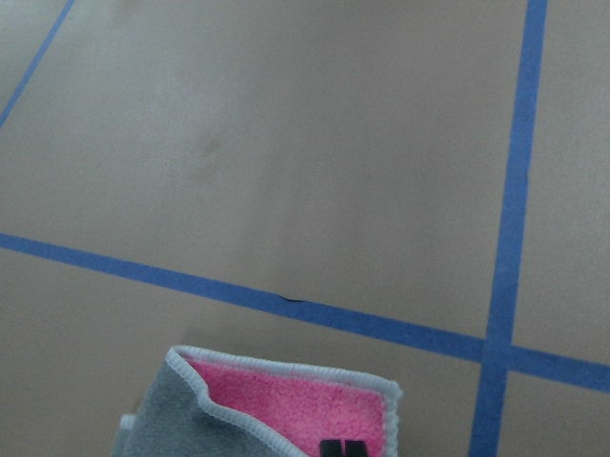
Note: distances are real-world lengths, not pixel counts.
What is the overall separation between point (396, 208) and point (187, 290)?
0.400 feet

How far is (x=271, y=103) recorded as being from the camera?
27.8 cm

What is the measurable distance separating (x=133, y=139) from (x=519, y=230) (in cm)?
25.0

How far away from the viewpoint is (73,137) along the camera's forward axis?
0.331 meters

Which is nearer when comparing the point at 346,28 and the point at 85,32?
the point at 346,28

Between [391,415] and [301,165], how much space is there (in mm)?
141

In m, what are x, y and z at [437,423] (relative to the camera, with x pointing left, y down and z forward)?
(-0.054, 0.080, 0.178)

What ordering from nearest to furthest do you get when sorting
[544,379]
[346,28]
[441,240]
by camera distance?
[544,379] < [441,240] < [346,28]

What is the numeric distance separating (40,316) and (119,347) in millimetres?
68

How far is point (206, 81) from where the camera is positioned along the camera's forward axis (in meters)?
0.306

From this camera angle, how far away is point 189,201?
0.880 feet

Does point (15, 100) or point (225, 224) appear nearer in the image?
point (225, 224)

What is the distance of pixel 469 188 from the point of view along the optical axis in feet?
0.700

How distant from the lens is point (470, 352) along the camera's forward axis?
0.185m

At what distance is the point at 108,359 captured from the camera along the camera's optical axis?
0.794 ft

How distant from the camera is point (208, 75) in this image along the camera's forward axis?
0.308 meters

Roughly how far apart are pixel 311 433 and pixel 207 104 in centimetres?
21.7

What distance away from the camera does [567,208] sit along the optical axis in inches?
7.67

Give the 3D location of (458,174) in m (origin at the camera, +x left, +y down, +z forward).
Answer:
(-0.076, -0.026, 0.218)

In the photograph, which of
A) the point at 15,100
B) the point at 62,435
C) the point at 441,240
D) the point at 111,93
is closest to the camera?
the point at 441,240

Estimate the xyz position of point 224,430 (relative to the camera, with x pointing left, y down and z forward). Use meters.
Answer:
(0.034, 0.085, 0.184)

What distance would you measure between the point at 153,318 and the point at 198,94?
155mm
